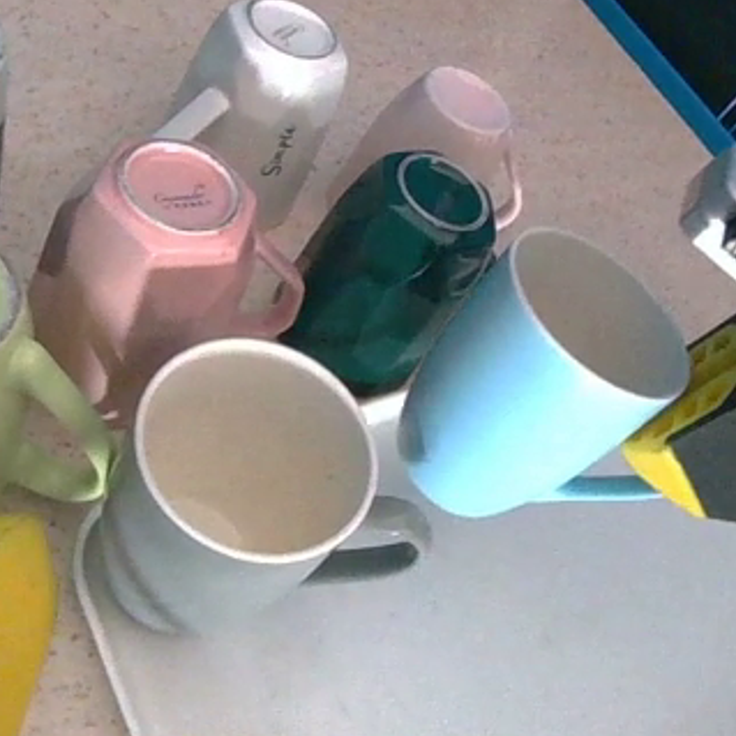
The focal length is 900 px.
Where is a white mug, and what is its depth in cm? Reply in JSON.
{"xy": [248, 469], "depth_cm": 32.3}
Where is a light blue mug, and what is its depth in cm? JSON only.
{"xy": [561, 354], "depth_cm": 29.7}
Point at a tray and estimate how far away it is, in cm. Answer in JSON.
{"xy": [628, 644], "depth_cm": 43.1}
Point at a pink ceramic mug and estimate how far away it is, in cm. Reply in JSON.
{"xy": [151, 257], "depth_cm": 31.8}
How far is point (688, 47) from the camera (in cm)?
91.4
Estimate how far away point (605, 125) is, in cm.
76.3
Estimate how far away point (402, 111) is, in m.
0.488
